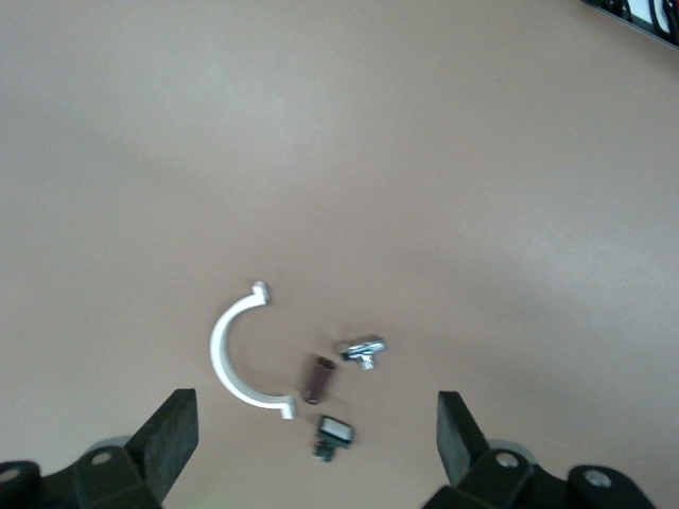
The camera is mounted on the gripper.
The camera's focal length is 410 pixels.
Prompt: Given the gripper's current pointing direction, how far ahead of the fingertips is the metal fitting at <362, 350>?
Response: approximately 15 inches

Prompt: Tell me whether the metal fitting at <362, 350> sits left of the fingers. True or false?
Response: false

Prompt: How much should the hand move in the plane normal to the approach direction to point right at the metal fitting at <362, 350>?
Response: right by 1 inch, then down by 4 inches

